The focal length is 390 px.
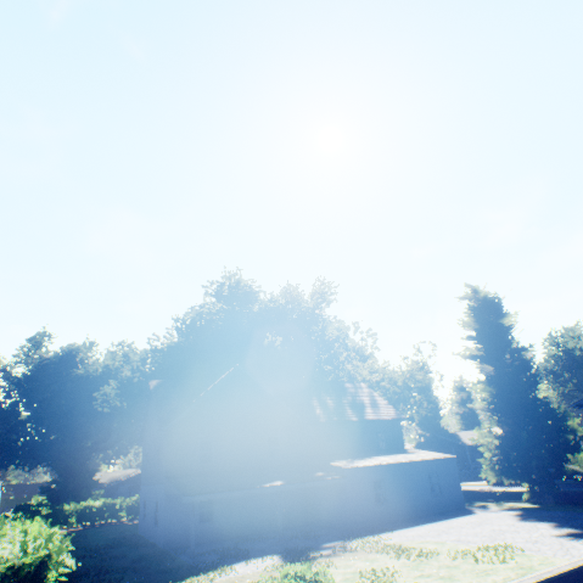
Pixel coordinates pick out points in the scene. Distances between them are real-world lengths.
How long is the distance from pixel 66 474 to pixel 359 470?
56.5 meters

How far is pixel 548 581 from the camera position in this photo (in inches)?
355

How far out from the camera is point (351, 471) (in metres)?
24.3

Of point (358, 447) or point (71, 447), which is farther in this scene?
point (71, 447)

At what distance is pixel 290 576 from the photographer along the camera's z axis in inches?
276

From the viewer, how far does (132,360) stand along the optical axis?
61.6 m

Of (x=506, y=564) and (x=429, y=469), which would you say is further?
(x=429, y=469)

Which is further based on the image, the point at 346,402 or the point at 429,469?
the point at 346,402

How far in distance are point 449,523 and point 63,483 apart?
193ft

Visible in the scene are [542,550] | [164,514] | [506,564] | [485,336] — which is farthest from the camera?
[485,336]

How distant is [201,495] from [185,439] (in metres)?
6.03

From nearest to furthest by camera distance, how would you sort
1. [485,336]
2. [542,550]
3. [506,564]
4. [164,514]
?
1. [506,564]
2. [542,550]
3. [164,514]
4. [485,336]

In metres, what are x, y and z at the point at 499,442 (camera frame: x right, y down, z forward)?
(13.91, 10.28, 25.47)

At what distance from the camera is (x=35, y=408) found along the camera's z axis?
60984 mm

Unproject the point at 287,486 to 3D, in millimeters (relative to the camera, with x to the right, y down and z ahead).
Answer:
(-217, 11485, 22028)

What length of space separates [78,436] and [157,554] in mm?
50773

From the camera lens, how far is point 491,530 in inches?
737

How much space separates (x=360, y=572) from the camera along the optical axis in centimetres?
1337

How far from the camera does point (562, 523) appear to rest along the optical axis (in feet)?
60.7

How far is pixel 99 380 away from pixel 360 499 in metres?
50.2

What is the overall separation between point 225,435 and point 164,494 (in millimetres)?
5213

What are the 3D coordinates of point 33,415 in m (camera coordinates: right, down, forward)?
(-40.51, 19.95, 60.15)

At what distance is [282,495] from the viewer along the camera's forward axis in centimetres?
2664
